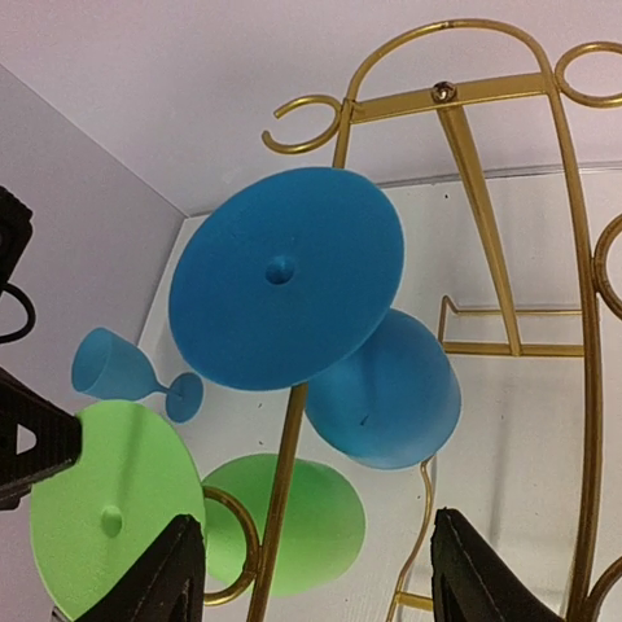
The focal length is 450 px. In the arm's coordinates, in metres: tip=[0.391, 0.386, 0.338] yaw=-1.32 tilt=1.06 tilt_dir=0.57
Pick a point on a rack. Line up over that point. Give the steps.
Rack: pixel (446, 97)
Spot straight below the gripper: (498, 527)
Gap right in the picture ≈ 0.052 m (measured in the arm's xy plane; from this camera angle, the point appears left of the landing spot)
Gap up in the picture ≈ 0.133 m
Picture right, in the arm's axes = (cos(yaw), sin(yaw)) = (cos(-1.32), sin(-1.32)) = (0.248, -0.969)
Picture up, in the arm's axes = (-sin(yaw), cos(yaw)) = (0.969, 0.248)
Move = gap right × picture right + gap up × picture up = 0.052 × (0.248, -0.969) + 0.133 × (0.969, 0.248) = (0.142, -0.017) m
Goal = tip + move = (0.391, 0.386) + (0.142, -0.017) = (0.533, 0.369) m
Length of the move = √(0.142² + (-0.017)²) = 0.143 m
Lined up before the move (within 0.02 m)? 0.143 ≥ 0.02, so no
